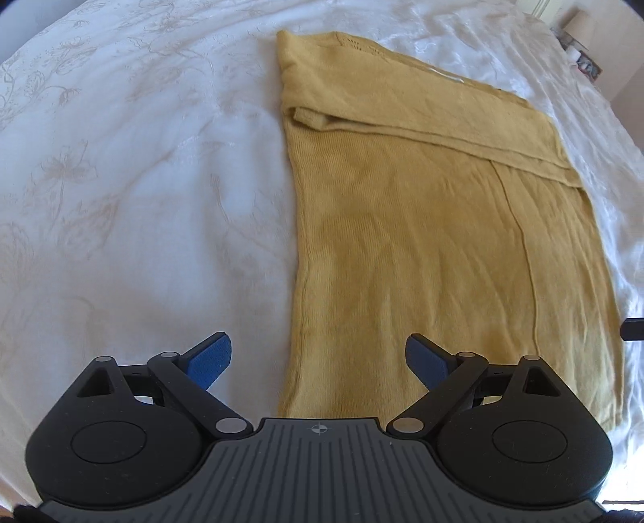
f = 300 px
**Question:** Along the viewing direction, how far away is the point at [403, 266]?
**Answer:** 7.8 inches.

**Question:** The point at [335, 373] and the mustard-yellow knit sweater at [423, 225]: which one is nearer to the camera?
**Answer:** The point at [335, 373].

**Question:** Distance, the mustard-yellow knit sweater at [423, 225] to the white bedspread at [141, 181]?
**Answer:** 8.2 inches.

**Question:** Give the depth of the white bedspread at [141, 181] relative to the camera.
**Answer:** 7.2 inches.

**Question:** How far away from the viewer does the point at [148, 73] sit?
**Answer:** 8.7 inches.

